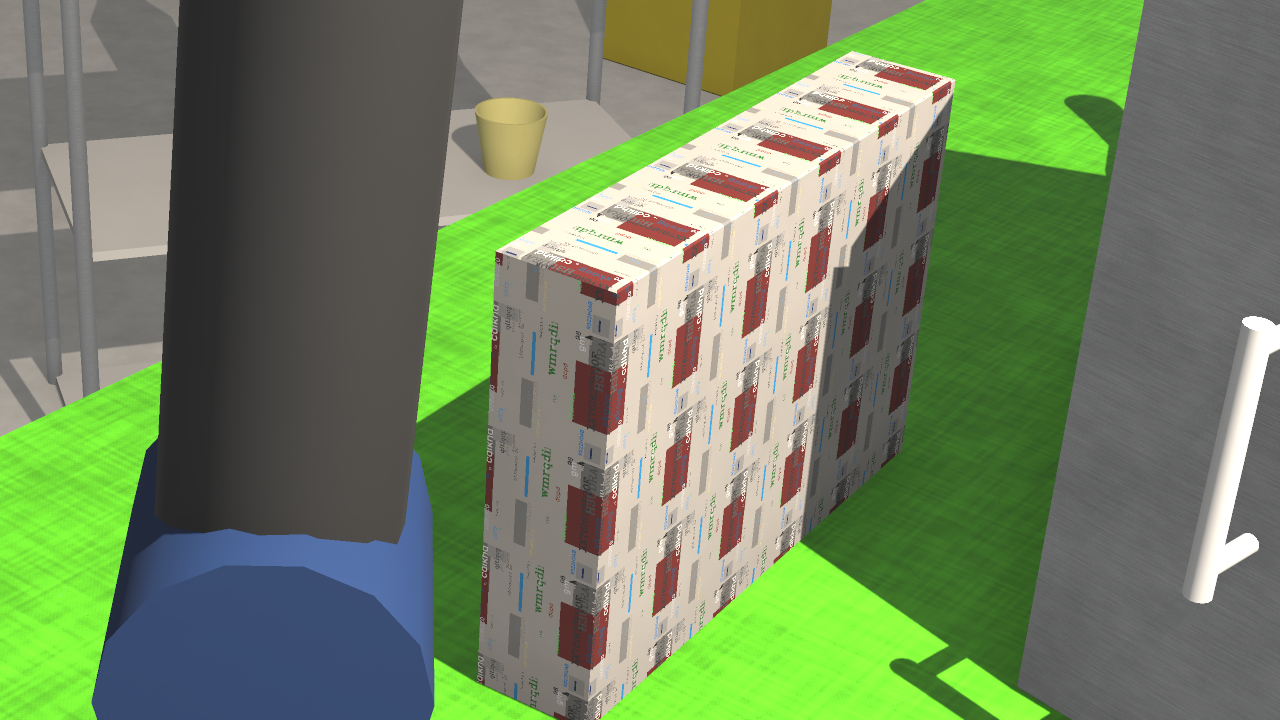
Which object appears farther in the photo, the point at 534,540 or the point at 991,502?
the point at 991,502

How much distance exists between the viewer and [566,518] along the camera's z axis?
826mm

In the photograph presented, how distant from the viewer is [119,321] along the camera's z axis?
2.93 metres

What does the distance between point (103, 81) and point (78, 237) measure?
1.38 meters

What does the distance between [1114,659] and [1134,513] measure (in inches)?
2.58

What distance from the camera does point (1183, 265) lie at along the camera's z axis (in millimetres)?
785

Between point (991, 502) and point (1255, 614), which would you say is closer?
point (1255, 614)

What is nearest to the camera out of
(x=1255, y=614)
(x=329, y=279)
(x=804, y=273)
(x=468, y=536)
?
(x=329, y=279)

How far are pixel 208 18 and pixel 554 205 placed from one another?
76.6 centimetres

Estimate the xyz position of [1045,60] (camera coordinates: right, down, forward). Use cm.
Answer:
(29.2, -21.6, 158.4)

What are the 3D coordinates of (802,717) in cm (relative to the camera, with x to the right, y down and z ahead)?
(6.5, 14.3, 88.2)

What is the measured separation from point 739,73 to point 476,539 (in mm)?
2865

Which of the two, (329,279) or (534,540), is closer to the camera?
(329,279)

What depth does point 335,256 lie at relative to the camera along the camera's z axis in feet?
1.83

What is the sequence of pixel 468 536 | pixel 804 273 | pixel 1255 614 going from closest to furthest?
pixel 1255 614 → pixel 804 273 → pixel 468 536

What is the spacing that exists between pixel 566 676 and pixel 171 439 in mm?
295

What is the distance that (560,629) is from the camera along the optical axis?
850mm

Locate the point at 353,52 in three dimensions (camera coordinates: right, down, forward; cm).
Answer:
(-7.0, -7.5, 53.4)

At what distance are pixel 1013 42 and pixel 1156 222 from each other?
850 millimetres

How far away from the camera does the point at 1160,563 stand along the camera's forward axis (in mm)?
832

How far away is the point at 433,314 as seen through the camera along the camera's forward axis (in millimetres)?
1169

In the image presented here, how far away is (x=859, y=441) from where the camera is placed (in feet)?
3.35

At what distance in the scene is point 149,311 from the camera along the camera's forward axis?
116.42 inches
